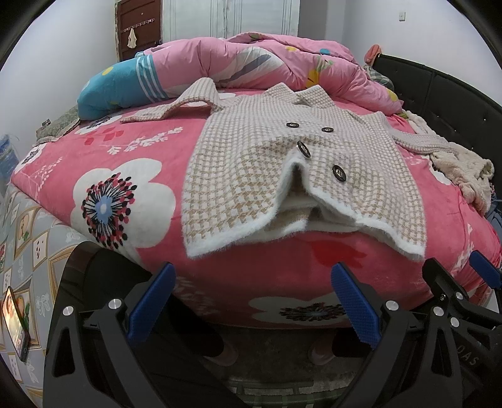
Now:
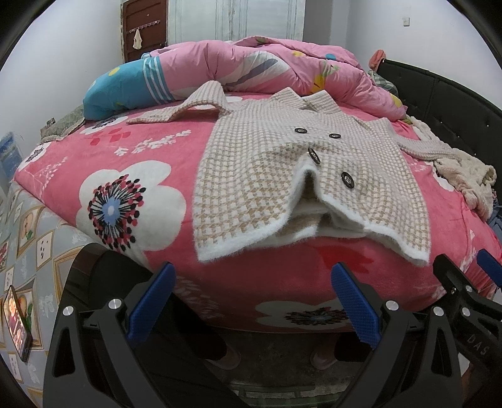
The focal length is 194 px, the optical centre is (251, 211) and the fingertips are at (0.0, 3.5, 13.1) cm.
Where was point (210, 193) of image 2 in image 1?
[199, 189]
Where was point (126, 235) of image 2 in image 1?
[118, 233]
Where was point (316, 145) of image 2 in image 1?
[307, 138]
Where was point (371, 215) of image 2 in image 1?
[363, 208]
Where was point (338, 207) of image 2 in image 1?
[327, 200]
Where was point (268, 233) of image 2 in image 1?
[256, 227]
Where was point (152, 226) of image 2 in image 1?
[145, 223]
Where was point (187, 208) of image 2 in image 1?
[176, 204]
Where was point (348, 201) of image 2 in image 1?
[339, 194]
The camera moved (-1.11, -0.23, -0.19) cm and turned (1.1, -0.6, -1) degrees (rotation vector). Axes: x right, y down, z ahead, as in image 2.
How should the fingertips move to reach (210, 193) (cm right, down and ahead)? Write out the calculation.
Same point in image 1: (199, 189)
Lens distortion: small
Without the rotation = (199, 189) rotated by (-1.1, 0.6, 1) degrees = (202, 192)
Shift in x = 202 − 210 = -8 px, too small to triangulate
Depth by eye ≈ 24.8 cm
Right of the camera = (x − centre x) × depth / focal length = (210 − 251) × 24.8 / 194 = -5.2 cm
Down from the camera = (y − centre y) × depth / focal length = (193 − 211) × 24.8 / 194 = -2.3 cm
Offset = (right, down, depth) − fingertips = (-5.2, -2.3, 24.8) − (0.0, 3.5, 13.1) = (-5.2, -5.8, 11.7) cm
Would the fingertips close on that exact spot? no
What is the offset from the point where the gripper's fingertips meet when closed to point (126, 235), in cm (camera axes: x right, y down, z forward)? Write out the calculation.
Same point in image 1: (118, 233)
Lens distortion: too large to triangulate
Depth by eye ≈ 24.3 cm
Right of the camera ≈ -18.5 cm
Down from the camera ≈ 3.6 cm
Offset = (right, down, depth) − fingertips = (-18.5, 3.6, 24.3) − (0.0, 3.5, 13.1) = (-18.5, 0.1, 11.2) cm
Would the fingertips close on that exact spot? no
